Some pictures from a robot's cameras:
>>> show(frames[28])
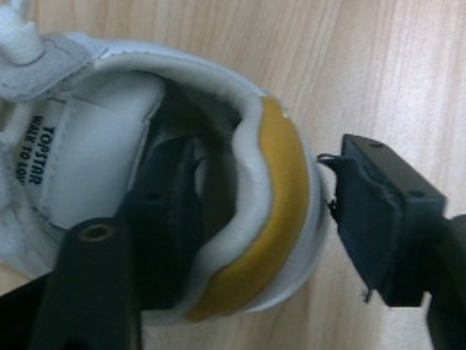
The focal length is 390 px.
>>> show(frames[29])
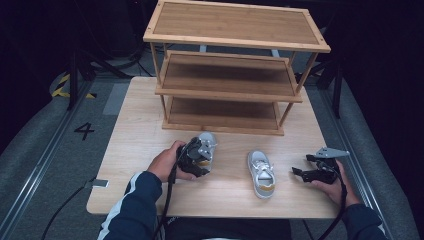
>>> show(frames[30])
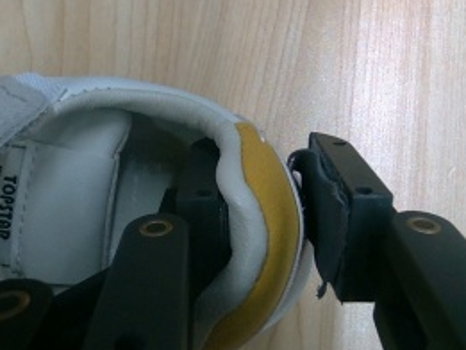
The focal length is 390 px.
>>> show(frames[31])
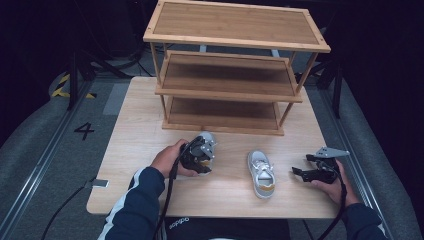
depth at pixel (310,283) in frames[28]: 0.14m
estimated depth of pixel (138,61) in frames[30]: 0.15m
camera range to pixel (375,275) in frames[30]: 0.08m
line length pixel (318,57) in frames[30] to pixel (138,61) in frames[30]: 0.07m
